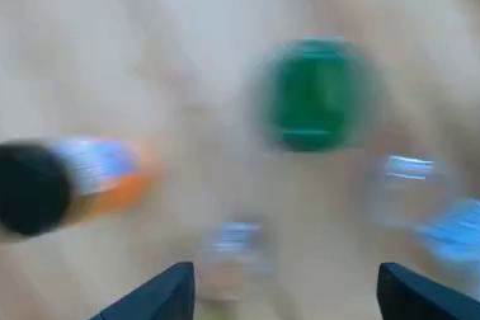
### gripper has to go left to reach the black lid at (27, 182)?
yes

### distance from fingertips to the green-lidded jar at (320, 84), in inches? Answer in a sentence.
Right now, the green-lidded jar at (320, 84) is 3.3 in from the gripper tips.

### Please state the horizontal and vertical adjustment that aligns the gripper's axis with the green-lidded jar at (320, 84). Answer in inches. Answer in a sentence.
To center the green-lidded jar at (320, 84) on the tool axis, the gripper moves 0.7 in right and 1.8 in up.

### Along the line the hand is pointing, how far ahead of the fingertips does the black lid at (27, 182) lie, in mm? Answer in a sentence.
Depth-wise, along the approach, the black lid at (27, 182) lies in front of the fingers by 80 mm.

